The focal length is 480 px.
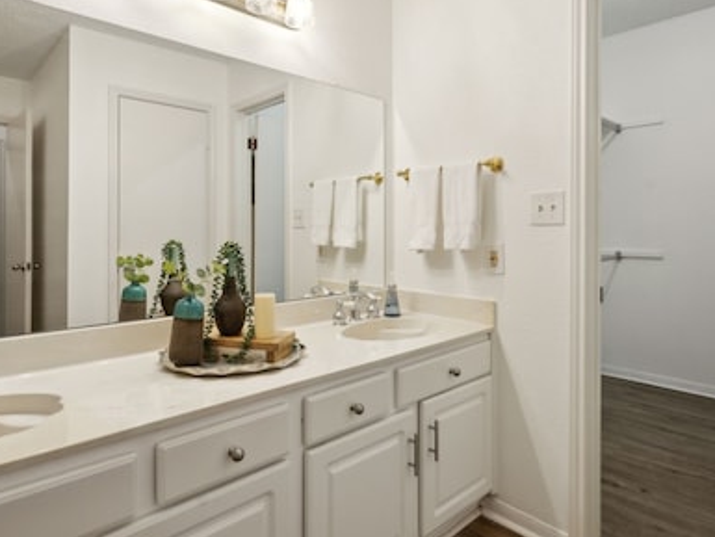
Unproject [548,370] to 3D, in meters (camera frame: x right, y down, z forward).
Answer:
(0.69, 0.36, 1.78)

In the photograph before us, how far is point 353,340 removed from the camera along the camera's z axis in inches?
67.7

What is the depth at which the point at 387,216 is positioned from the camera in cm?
228

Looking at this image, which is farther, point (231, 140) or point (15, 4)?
point (231, 140)

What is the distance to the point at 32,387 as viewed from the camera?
3.83ft

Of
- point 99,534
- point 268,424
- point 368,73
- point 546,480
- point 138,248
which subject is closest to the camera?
point 99,534

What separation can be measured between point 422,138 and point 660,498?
182 centimetres

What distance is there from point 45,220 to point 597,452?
6.33 ft

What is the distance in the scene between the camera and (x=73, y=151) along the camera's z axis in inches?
53.6

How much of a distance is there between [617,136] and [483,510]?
2.90 meters

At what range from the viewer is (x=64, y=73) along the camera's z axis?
4.36 ft

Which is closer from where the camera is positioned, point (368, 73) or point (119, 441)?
point (119, 441)

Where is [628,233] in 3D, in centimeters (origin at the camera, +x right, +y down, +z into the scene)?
(201, -28, 360)

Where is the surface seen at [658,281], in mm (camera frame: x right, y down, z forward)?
(2126, 78, 3465)

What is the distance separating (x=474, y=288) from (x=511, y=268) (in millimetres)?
194

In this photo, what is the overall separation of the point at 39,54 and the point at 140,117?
0.31 metres

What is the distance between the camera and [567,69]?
1.66 meters

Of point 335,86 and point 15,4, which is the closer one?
point 15,4

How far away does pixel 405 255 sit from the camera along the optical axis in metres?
2.26

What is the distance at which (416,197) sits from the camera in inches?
83.4

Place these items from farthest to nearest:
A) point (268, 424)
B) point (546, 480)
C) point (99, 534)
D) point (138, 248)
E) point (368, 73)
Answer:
point (368, 73) → point (546, 480) → point (138, 248) → point (268, 424) → point (99, 534)

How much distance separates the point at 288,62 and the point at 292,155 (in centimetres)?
36

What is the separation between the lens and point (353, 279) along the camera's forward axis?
218 centimetres
